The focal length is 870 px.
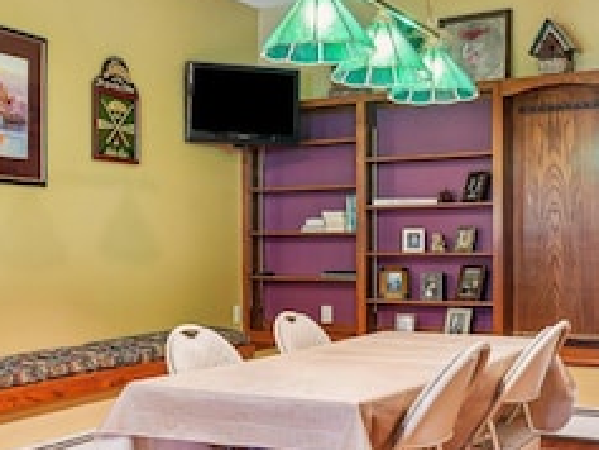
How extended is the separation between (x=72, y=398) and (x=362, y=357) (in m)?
1.75

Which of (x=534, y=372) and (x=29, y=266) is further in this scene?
(x=29, y=266)

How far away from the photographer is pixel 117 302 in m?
5.05

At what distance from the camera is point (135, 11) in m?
5.23

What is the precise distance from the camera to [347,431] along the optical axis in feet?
7.55

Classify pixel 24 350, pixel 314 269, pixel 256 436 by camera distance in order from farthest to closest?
1. pixel 314 269
2. pixel 24 350
3. pixel 256 436

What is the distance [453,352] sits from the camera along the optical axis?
3.54 m

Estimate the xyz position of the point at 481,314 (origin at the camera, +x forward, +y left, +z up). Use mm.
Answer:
(5551, -1141, -569)

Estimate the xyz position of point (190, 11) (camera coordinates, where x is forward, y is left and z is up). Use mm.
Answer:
(5739, 727, 1412)

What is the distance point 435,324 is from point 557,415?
2022 mm

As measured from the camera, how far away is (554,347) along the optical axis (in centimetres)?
332

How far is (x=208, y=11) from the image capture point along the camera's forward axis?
5.92 meters

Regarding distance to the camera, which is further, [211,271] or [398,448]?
[211,271]

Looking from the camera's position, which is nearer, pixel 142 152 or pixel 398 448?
pixel 398 448

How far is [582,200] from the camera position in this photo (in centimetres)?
541

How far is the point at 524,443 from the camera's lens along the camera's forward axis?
3378mm

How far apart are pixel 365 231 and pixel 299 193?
74 centimetres

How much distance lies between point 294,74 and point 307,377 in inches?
138

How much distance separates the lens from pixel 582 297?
5.39 m

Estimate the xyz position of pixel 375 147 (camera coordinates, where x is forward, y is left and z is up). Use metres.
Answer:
(5.99, -0.51, 0.53)

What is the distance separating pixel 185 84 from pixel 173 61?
17cm

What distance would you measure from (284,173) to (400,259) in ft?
3.54

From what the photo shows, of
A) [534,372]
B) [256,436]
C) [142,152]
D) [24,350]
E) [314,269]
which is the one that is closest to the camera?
[256,436]
